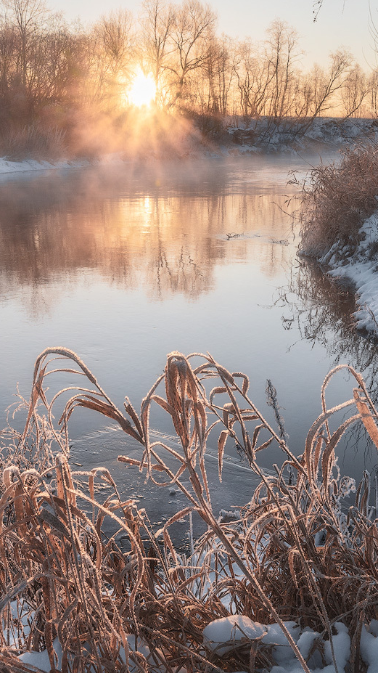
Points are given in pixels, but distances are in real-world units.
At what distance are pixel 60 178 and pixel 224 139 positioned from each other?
3003 centimetres

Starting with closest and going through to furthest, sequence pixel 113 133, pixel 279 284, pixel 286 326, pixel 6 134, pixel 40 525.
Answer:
pixel 40 525 → pixel 286 326 → pixel 279 284 → pixel 6 134 → pixel 113 133

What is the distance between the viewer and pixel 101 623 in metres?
1.32

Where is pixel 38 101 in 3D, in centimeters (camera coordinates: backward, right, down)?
(-4300, -1044, -1620)

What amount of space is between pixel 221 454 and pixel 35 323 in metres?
6.35

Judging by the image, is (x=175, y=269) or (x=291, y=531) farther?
(x=175, y=269)

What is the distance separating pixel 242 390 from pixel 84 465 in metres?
2.91

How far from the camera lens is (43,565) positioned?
1371 mm

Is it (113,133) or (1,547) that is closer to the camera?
(1,547)

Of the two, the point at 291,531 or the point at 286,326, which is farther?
the point at 286,326

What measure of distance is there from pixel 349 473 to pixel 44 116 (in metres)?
43.2

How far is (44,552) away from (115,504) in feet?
1.16

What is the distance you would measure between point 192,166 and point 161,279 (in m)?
38.1

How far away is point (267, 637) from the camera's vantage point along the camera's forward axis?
1.57m

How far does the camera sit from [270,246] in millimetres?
13190

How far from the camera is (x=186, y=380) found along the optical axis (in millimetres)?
1161

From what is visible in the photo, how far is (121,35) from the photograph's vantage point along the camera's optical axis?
55884 mm

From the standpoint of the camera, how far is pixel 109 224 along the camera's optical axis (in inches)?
609

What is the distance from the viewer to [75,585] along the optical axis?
1416mm

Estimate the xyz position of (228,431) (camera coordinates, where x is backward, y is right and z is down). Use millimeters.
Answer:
(-1552, 99, 241)

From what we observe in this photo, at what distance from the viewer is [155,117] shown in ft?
190

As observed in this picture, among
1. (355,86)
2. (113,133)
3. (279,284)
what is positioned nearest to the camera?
(279,284)

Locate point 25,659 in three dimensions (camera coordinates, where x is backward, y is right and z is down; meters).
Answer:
(-1.44, -0.40, 0.79)
